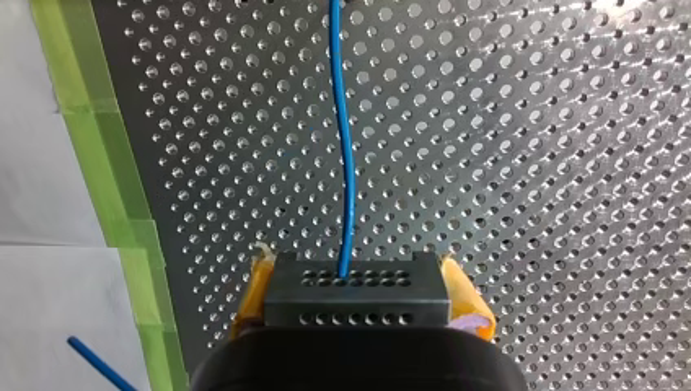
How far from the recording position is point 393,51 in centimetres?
34.6

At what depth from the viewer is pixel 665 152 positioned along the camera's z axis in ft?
1.147

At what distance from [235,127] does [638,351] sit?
0.379 metres

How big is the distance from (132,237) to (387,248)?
0.223 metres

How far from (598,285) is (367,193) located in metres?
0.200

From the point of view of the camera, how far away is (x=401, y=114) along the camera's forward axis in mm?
362

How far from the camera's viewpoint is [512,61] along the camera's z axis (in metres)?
0.340

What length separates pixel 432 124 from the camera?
362 mm

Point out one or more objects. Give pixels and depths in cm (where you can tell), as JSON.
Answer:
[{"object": "perforated bench", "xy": [530, 163], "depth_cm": 36.4}, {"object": "connector", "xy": [357, 294]}, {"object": "blue cable", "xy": [346, 147]}]

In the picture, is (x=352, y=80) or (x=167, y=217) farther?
(x=167, y=217)

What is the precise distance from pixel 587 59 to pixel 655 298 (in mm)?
201

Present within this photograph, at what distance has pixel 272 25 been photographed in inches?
13.78

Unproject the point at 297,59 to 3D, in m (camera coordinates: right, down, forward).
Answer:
(-0.036, -0.109, 0.356)

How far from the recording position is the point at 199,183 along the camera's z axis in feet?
1.325

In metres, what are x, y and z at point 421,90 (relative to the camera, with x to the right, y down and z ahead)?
(0.053, -0.086, 0.354)

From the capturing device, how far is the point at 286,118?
0.374 metres

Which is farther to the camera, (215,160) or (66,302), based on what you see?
(66,302)
